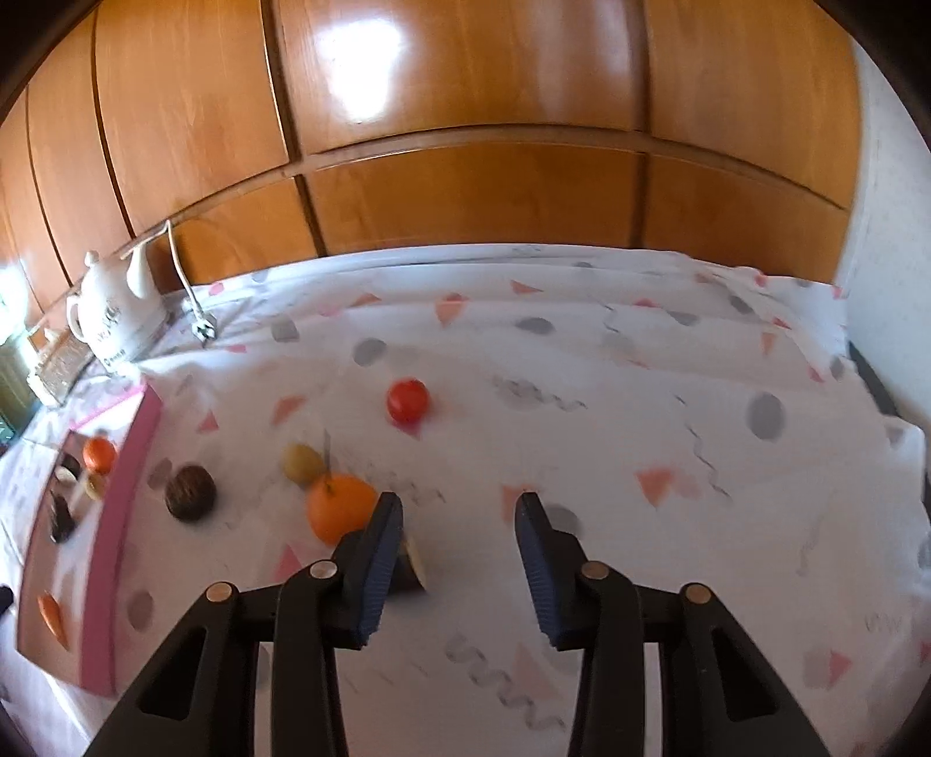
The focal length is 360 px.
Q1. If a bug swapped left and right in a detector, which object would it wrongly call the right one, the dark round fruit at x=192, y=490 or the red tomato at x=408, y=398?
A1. The dark round fruit.

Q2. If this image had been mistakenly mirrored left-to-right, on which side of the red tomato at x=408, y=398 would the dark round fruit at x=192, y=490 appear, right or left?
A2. Right.

